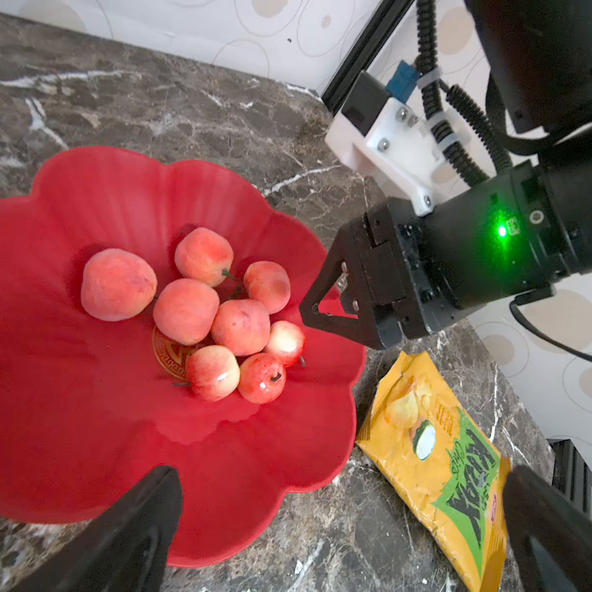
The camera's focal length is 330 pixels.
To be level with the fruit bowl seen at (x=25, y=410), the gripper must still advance 0.055 m.
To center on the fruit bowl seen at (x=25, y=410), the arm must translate left.
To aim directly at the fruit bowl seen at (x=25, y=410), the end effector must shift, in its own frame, down.
